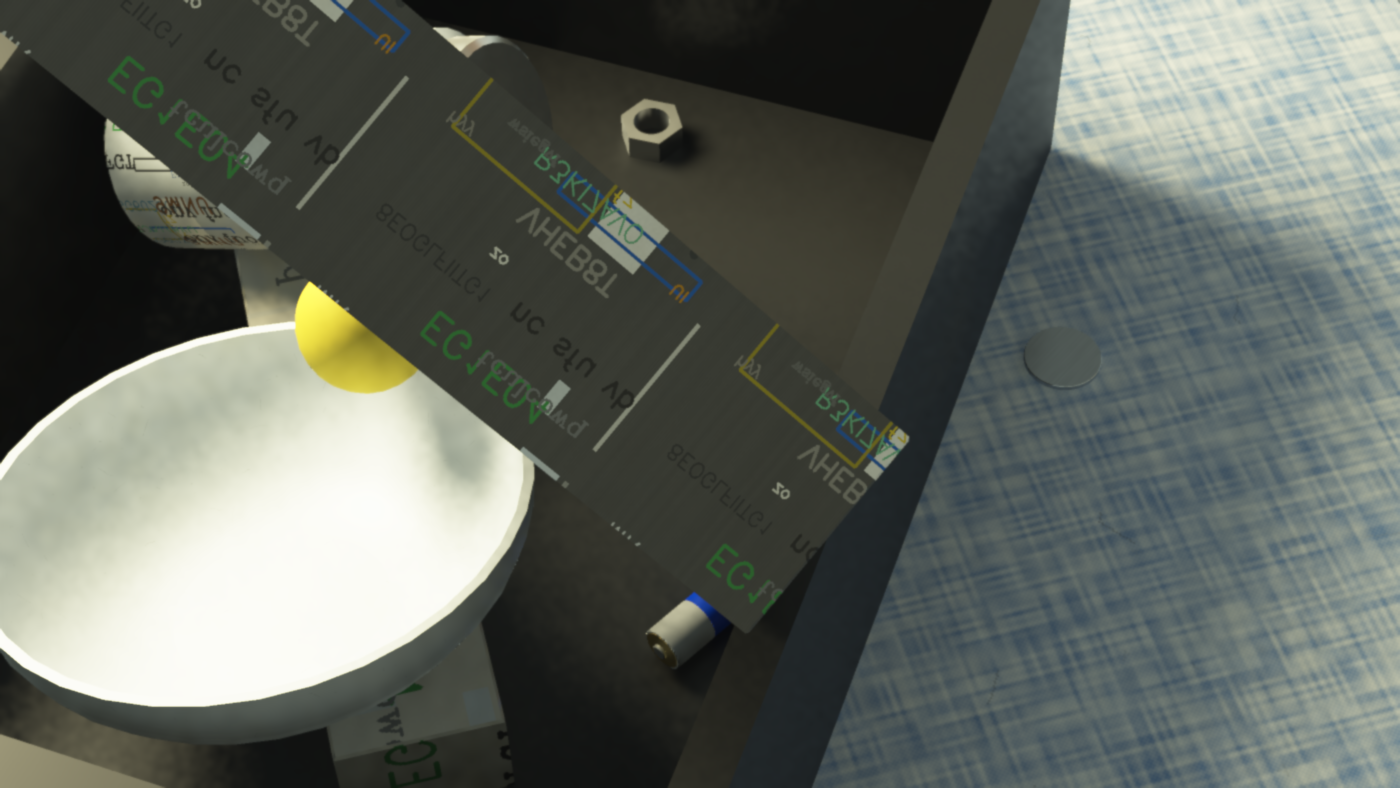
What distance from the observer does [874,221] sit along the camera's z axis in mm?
886

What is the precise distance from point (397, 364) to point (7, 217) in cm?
15.5

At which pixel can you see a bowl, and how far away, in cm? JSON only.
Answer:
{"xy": [249, 542], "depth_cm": 75.8}

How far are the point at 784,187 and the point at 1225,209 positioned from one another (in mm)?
152

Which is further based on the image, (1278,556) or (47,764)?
(1278,556)

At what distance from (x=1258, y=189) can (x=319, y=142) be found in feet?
1.47

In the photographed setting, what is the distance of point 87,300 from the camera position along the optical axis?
86.6 cm

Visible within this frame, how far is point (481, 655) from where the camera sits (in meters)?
0.74

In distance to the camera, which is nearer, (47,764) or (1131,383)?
(47,764)

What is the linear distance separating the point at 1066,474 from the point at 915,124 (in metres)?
0.15

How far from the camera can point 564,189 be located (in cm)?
55.5

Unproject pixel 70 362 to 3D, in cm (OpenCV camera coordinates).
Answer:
(-20.8, -1.0, 85.4)

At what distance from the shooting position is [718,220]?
887 mm

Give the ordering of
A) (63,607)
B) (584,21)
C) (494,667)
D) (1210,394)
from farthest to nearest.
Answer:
(584,21), (1210,394), (494,667), (63,607)

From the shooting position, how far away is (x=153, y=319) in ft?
2.84

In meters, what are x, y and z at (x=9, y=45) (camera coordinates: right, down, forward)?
(-0.208, -0.105, 0.779)

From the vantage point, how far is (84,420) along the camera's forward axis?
75.3 cm

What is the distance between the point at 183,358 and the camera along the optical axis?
765mm
